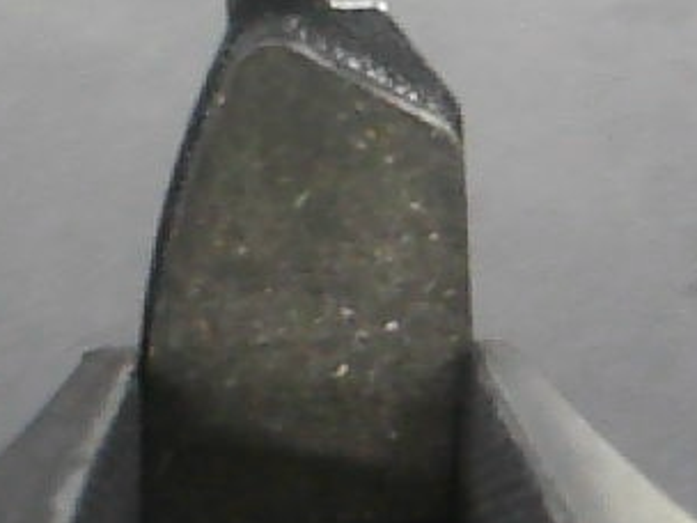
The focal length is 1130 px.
Prompt: Tell me whether the spot at column 413, row 402 is closer to the camera than the spot at column 3, row 1.
Response: Yes.

Prompt: Does the camera see the spot at column 147, row 102 from a shorter distance than the spot at column 342, row 251?
Response: No.

Prompt: What is the distance between the camera and the spot at column 432, row 173?
Response: 12.2 centimeters.

Prompt: Find the distance between the spot at column 404, row 175 and the camera.
Response: 12.1 centimeters.

